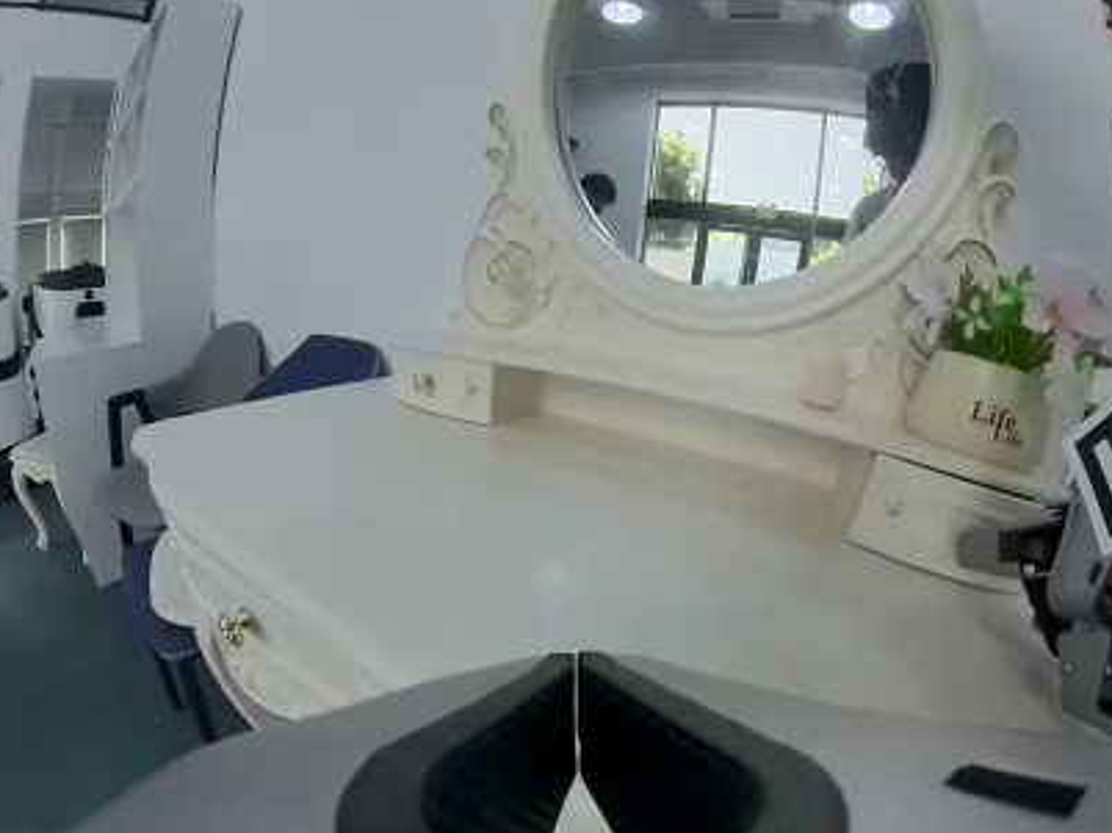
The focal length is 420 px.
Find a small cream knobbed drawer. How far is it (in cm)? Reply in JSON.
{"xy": [468, 391], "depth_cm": 47.1}
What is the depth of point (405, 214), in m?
0.624
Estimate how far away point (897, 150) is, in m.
0.300
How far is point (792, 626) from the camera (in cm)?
21.5
